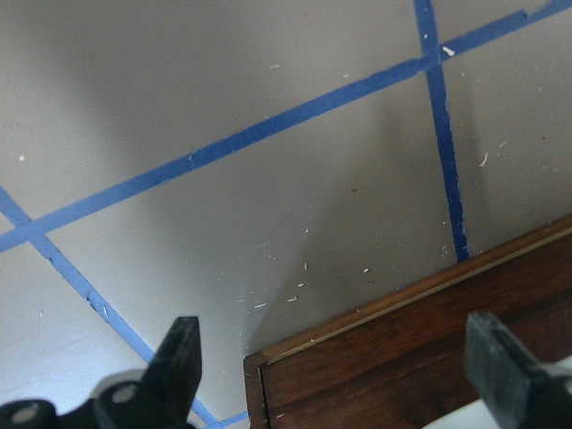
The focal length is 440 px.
The range from the camera to the spot at pixel x=311, y=58 is 22 cm.
From the lens, the spot at pixel x=161, y=414 is about 9 cm away.
Comparing how far the spot at pixel x=59, y=348 and the spot at pixel x=289, y=55 are from the camera, the farther is the spot at pixel x=59, y=348.
The spot at pixel x=69, y=107 is at a depth of 21 cm.
The straight-line distance between the spot at pixel x=125, y=422 and the spot at pixel x=277, y=332 is 25 cm.
The spot at pixel x=277, y=332 lies at roughly 33 cm from the camera.
The direct distance between the spot at pixel x=311, y=58 and the spot at pixel x=161, y=414 works out to 18 cm.
